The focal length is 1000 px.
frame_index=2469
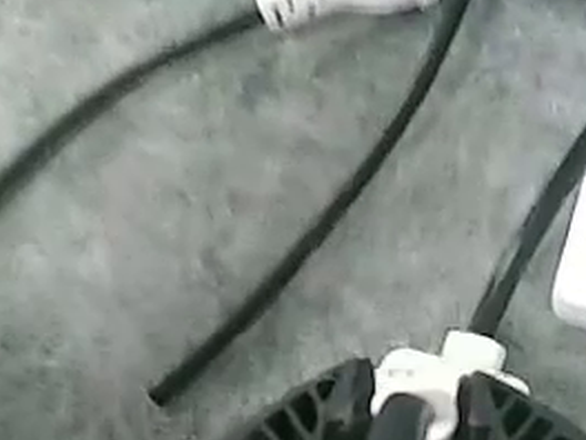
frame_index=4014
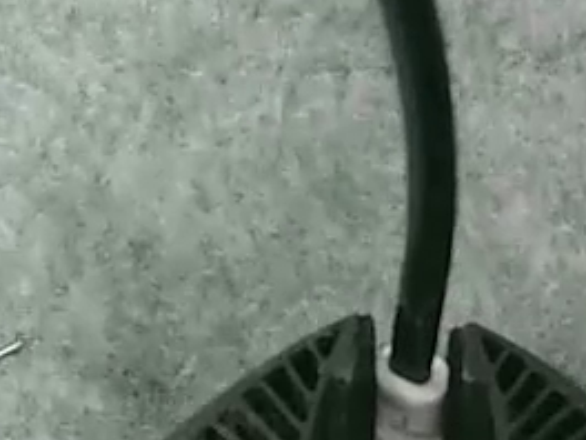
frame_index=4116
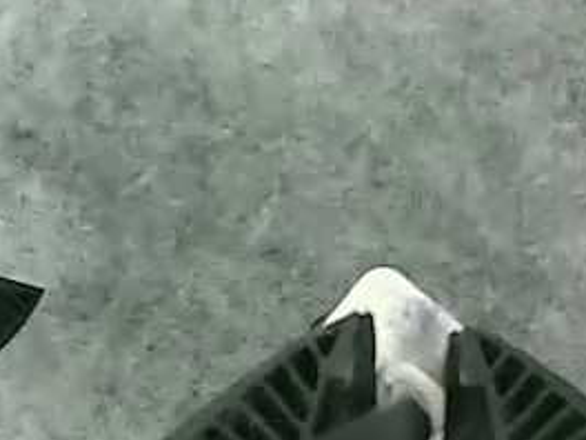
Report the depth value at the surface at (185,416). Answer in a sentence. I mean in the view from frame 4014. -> The distance between the camera and the surface at (185,416) comes out to 200 mm.
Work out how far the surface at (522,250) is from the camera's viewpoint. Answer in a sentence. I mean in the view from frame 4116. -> The estimated depth of the surface at (522,250) from the camera is 171 mm.
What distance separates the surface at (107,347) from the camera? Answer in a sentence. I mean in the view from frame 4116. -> By my estimate, the surface at (107,347) is 189 mm from the camera.
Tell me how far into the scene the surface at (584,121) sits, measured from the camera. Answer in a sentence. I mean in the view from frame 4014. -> The z-distance from the camera to the surface at (584,121) is 178 mm.
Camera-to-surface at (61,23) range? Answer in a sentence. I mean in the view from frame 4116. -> The surface at (61,23) is at a depth of 205 mm.
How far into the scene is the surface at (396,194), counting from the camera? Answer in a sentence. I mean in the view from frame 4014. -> The z-distance from the camera to the surface at (396,194) is 191 mm.
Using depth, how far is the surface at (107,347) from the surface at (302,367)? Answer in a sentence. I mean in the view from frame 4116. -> The estimated distance from the surface at (302,367) to the surface at (107,347) is 74 mm.
